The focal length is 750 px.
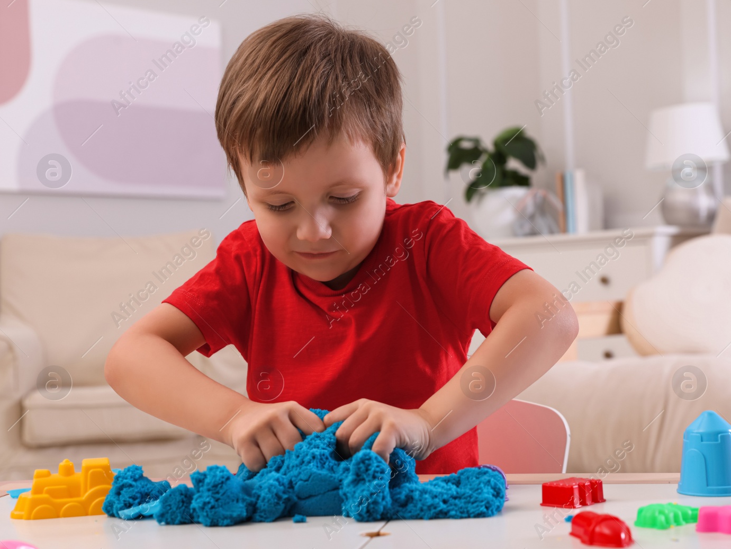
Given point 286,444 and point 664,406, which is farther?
point 664,406

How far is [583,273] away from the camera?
8.87ft

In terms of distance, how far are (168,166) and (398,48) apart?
1.26 meters

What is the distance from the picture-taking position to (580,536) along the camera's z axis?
1.38ft

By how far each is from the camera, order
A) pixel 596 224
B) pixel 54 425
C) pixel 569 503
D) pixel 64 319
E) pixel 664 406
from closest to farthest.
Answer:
pixel 569 503 → pixel 664 406 → pixel 54 425 → pixel 64 319 → pixel 596 224

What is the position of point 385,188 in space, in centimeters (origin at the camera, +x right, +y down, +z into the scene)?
(2, -9, 81)

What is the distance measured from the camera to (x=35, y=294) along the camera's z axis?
2.47 meters

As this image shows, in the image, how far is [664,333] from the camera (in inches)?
71.8

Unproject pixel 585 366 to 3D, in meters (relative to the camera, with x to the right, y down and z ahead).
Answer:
(0.43, 0.18, 1.47)

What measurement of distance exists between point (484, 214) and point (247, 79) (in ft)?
7.59

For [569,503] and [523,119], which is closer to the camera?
[569,503]

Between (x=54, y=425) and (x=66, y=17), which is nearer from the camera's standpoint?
(x=54, y=425)

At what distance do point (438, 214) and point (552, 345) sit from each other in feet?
0.80

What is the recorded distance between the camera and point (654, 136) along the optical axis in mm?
2745

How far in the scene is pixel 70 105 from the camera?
2762 millimetres

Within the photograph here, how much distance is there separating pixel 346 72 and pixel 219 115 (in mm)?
143

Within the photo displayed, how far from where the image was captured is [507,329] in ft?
2.21

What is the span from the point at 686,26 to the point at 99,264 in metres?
2.35

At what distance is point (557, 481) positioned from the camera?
0.53m

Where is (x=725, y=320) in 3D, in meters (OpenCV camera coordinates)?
(0.83, 0.11, 1.73)

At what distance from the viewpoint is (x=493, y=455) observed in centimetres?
90

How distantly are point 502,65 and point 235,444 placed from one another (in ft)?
10.3

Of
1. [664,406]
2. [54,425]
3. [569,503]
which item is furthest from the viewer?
[54,425]
